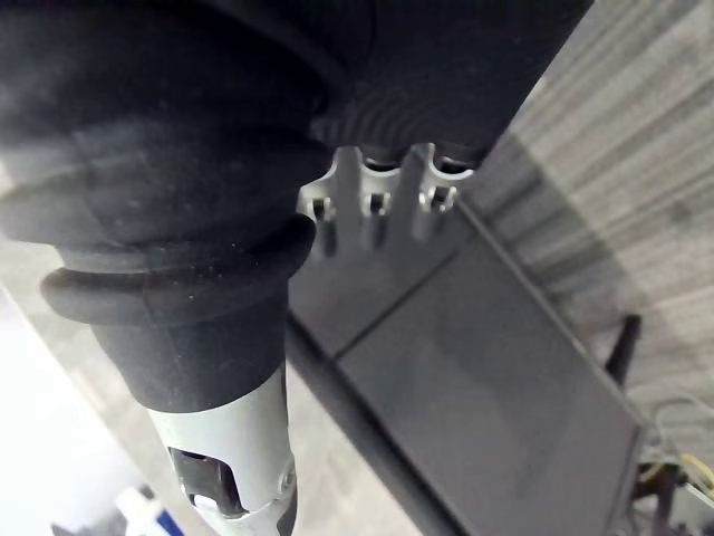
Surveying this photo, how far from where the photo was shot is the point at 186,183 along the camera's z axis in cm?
4.6

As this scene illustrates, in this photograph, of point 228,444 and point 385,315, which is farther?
point 385,315

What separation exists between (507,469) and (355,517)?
0.187 meters

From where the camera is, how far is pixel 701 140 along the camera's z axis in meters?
0.453

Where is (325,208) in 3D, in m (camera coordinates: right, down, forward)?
(-0.011, -0.034, 0.154)

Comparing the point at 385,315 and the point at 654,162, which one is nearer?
the point at 385,315

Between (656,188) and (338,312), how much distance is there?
0.541m

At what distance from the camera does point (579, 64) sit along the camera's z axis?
0.501 metres

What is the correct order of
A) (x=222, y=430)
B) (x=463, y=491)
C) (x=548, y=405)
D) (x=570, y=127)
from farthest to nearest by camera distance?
(x=570, y=127) → (x=548, y=405) → (x=463, y=491) → (x=222, y=430)

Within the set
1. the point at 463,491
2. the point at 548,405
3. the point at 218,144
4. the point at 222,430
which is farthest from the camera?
the point at 548,405

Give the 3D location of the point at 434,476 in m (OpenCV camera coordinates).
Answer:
(0.085, 0.193, 0.335)

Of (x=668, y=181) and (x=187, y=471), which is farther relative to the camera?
(x=668, y=181)

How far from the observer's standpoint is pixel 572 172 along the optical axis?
0.586 metres

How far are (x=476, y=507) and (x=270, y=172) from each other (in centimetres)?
40.2

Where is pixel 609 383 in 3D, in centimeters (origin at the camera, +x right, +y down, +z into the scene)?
(38.5, 15.1, 49.7)

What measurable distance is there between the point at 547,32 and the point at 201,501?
11.9 cm

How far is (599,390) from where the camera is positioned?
18.93 inches

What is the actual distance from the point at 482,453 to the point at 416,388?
100 millimetres

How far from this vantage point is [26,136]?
4.0cm

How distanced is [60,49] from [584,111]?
682 mm

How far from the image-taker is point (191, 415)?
66 millimetres

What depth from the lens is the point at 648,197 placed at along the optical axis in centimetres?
53.0

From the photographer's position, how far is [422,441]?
1.133ft
